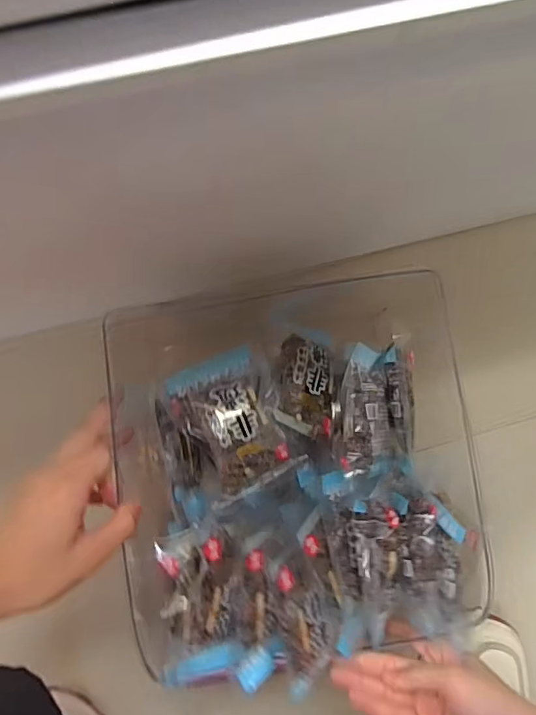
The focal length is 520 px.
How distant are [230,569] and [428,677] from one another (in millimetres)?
159

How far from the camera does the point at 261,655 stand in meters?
0.382

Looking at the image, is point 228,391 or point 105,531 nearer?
point 105,531

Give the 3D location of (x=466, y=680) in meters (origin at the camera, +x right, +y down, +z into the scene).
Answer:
(0.137, 0.222, 0.360)

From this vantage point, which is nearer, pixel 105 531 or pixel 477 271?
pixel 105 531

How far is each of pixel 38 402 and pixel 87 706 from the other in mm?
296

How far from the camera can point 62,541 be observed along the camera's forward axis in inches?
12.25

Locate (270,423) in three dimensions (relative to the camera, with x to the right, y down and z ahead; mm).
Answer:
(2, 52, 412)

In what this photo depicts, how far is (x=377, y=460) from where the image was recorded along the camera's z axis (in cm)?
40.8

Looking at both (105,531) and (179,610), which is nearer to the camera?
(105,531)

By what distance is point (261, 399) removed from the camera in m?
0.413

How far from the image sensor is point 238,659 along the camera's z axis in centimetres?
37.4

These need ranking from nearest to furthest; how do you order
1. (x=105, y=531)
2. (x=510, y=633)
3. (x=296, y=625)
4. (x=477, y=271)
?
(x=105, y=531), (x=296, y=625), (x=510, y=633), (x=477, y=271)

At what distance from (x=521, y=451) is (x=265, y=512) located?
0.983ft

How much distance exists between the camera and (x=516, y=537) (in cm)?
54.5

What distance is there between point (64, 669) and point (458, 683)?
0.358 m

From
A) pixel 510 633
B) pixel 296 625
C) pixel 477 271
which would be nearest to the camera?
pixel 296 625

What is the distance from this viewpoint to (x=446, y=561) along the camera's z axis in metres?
0.374

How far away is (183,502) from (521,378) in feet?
1.247

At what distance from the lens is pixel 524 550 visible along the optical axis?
541mm

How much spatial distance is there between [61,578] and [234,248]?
382mm

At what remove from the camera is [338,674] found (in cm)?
39.5

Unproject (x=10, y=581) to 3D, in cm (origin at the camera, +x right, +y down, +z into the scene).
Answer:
(-14.4, 12.5, 29.2)
